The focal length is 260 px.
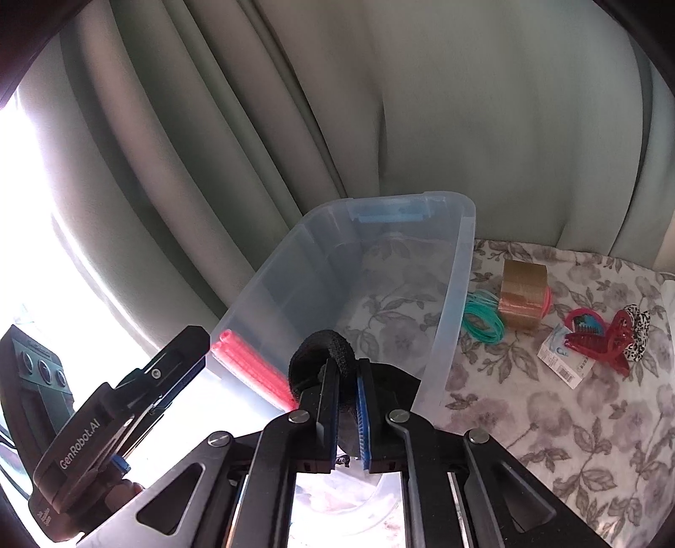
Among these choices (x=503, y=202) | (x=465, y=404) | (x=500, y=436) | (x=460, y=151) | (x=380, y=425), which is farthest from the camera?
(x=503, y=202)

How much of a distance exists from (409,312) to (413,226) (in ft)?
0.427

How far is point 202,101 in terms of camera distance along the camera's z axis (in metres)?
0.197

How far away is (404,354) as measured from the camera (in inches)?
12.57

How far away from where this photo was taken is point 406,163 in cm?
33.4

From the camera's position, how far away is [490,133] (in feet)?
0.759

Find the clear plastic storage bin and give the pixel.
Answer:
[456,295]

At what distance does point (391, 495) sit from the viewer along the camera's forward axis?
95 millimetres

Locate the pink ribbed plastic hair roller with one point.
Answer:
[249,366]

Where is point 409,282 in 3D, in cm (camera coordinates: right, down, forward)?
(10.0, -2.1, 37.5)

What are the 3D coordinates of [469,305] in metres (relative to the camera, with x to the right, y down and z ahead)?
(0.145, 0.010, 0.269)

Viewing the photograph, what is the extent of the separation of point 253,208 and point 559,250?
17.98 inches

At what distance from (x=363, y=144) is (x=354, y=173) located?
5.8 cm

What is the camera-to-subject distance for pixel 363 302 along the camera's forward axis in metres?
0.404

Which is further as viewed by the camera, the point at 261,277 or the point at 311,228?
the point at 311,228

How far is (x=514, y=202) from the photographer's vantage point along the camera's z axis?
11.60 inches

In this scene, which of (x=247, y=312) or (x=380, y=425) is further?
(x=247, y=312)

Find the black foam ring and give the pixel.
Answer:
(329, 341)

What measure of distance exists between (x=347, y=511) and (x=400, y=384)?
202 mm

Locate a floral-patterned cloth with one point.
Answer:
(549, 421)

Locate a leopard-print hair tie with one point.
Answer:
[639, 333]

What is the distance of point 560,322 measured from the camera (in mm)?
249
